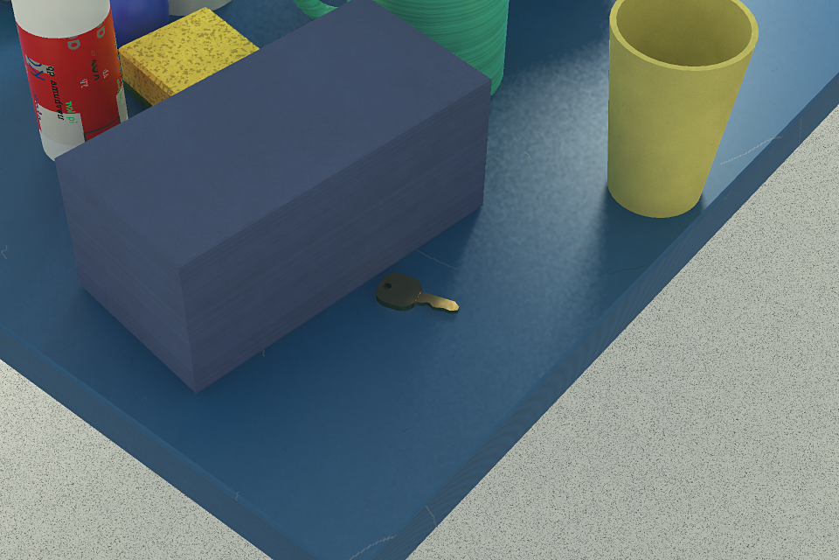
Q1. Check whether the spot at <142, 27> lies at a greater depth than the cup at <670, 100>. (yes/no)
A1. yes

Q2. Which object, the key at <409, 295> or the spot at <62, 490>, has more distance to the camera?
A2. spot at <62, 490>

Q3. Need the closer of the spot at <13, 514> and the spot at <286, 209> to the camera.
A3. spot at <286, 209>

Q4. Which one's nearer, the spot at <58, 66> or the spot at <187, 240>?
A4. spot at <187, 240>

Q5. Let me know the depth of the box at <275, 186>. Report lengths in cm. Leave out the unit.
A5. 63.0

